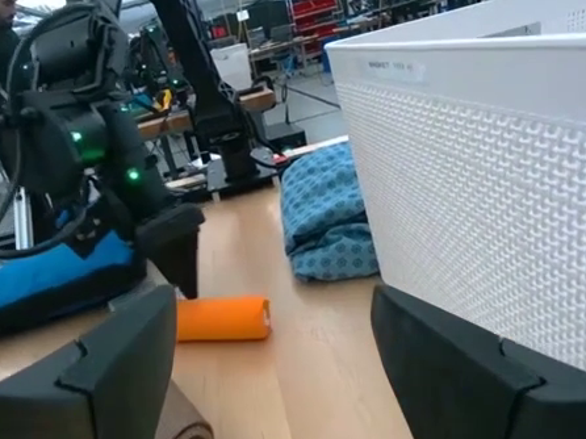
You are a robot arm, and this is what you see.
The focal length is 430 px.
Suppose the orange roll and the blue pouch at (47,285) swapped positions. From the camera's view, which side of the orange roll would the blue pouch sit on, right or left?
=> Right
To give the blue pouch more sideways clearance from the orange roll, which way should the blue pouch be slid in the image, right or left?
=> Left
